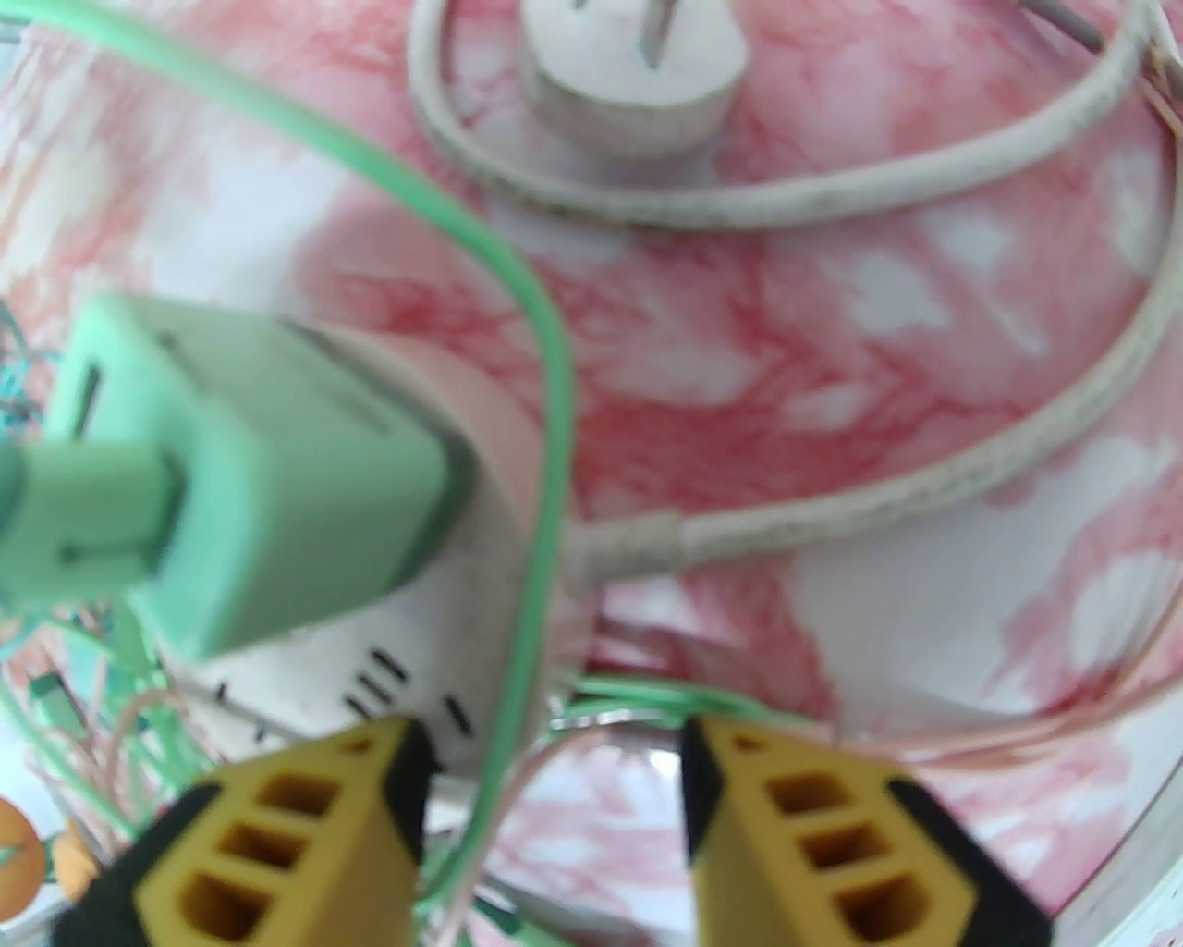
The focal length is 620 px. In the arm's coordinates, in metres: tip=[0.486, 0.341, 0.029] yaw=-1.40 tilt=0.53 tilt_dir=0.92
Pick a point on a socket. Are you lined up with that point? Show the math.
Socket: pixel (388, 666)
Where the gripper would land: (609, 695)
Error right in the image: about -0.030 m
Error up in the image: about 0.013 m
Image right, in the arm's axes = (cos(yaw), sin(yaw)) = (cos(-1.40), sin(-1.40)) = (0.170, -0.985)
Image up, in the arm's axes = (-sin(yaw), cos(yaw)) = (0.985, 0.170)
Move = error right * image right + error up * image up = -0.030 * (0.170, -0.985) + 0.013 * (0.985, 0.170) = (0.008, 0.032) m
Goal = tip + move = (0.486, 0.341) + (0.008, 0.032) = (0.494, 0.373) m
Distance to move = sqrt(0.008^2 + 0.032^2) = 0.033 m
Lined up (within 0.02 m)? 0.033 >= 0.02, so no
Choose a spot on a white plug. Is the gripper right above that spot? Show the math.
White plug: pixel (628, 83)
Where the gripper would land: (609, 695)
Error right in the image: about 0.010 m
Error up in the image: about 0.101 m
Image right, in the arm's axes = (cos(yaw), sin(yaw)) = (cos(-1.40), sin(-1.40)) = (0.170, -0.985)
Image up, in the arm's axes = (-sin(yaw), cos(yaw)) = (0.985, 0.170)
Move = error right * image right + error up * image up = 0.010 * (0.170, -0.985) + 0.101 * (0.985, 0.170) = (0.101, 0.007) m
Goal = tip + move = (0.486, 0.341) + (0.101, 0.007) = (0.587, 0.348) m
Distance to move = sqrt(0.101^2 + 0.007^2) = 0.101 m
Lined up (within 0.02 m)? 0.101 >= 0.02, so no
